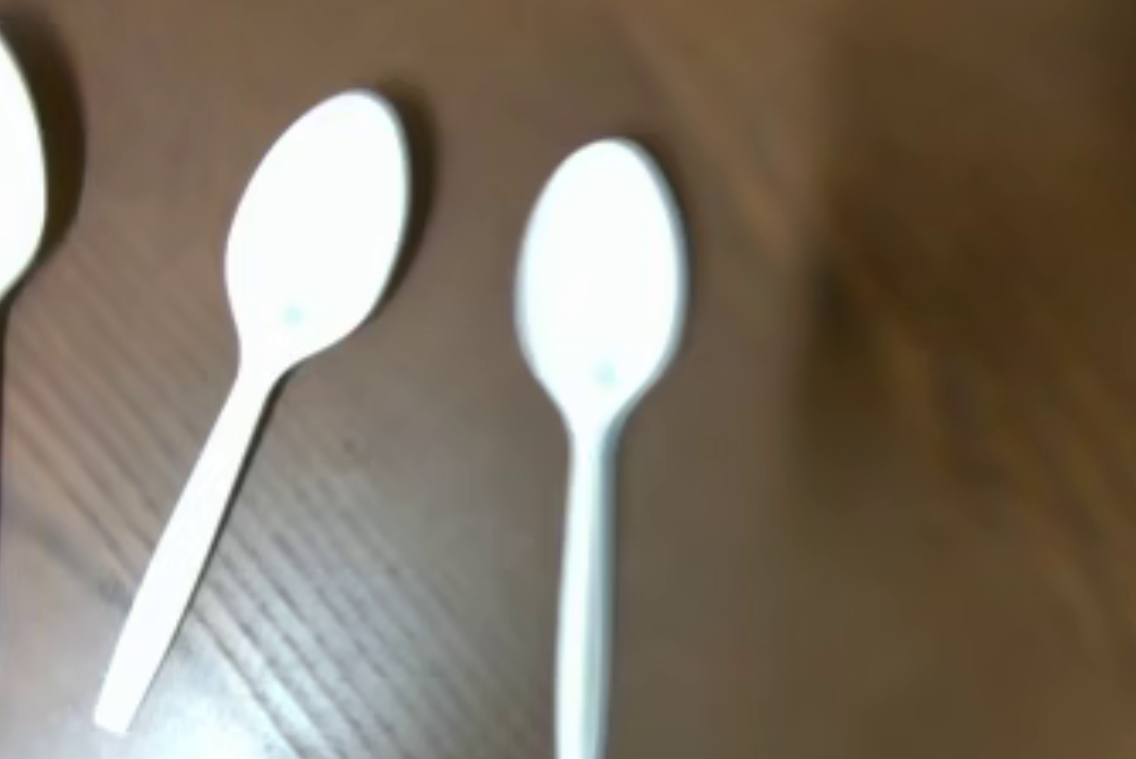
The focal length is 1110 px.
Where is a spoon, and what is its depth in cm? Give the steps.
Location: (314, 233)
Edge pixels: (117, 734), (373, 96)
Size in the image = √((373 − 117)² + (734 − 96)²) = 687 px
True size ≈ 17.3 cm
Distance from the camera = focal length × true size / size in the image = 1110 × 17.3 / 687 = 28.0 cm
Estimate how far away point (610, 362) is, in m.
0.277
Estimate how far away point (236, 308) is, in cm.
27.0
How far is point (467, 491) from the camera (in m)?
0.281
